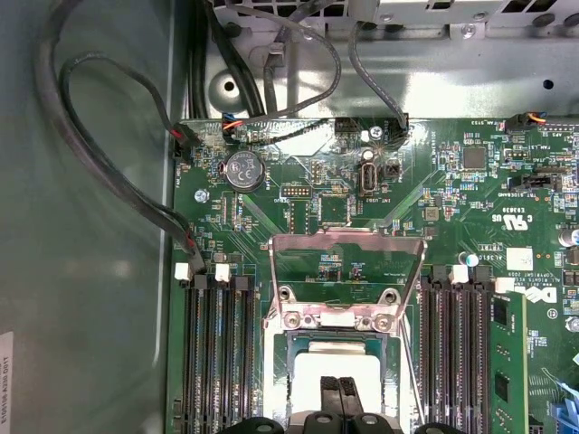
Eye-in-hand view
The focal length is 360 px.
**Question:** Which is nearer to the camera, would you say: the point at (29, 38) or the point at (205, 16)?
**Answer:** The point at (29, 38)

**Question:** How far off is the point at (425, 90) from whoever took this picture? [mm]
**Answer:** 206 millimetres

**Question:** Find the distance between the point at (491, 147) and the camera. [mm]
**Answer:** 188 millimetres

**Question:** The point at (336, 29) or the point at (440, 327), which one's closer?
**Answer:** The point at (440, 327)

